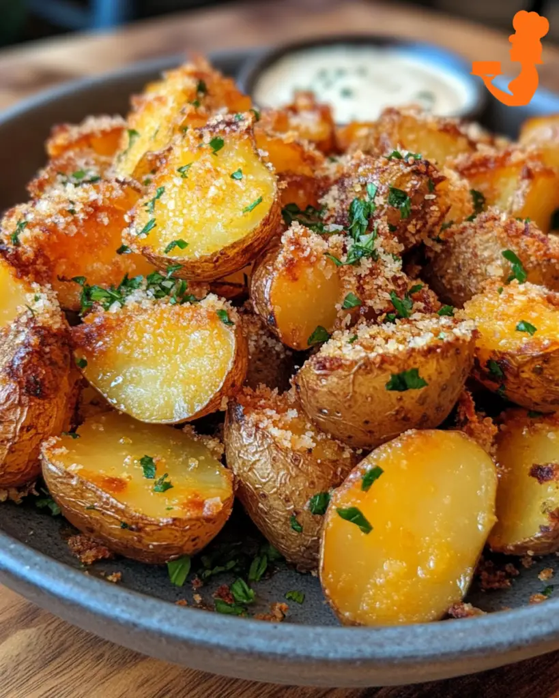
Looking at this photo, what's the depth of the roasted potato half at pixel (408,529)? Roughly is fine.
Answer:
0.21 meters
Looking at this photo, what's the depth of the small dipping bowl at pixel (364,77)? Roughly is fine.
Answer:
0.45 meters
Looking at this photo, what's the depth of point (264,564)? Roughly is fine.
Answer:
0.24 meters
Looking at this photo, what's the depth of point (367,317)? Roughly is fine.
Answer:
0.23 meters
Looking at this photo, what's the depth of point (346,591)? Roughly is fine.
Answer:
0.21 meters
Looking at this photo, what's the depth of point (495,579)? Roughly is fine.
Answer:
0.23 meters
How far is the roasted potato half at pixel (408,529) from the small dipping bowl at pixel (364,77)? Roughly is fine.
Answer:
0.28 meters
If I drew a straight line from point (264,564) to point (346,591), how long would it be? Roughly is fine.
Answer:
0.03 meters
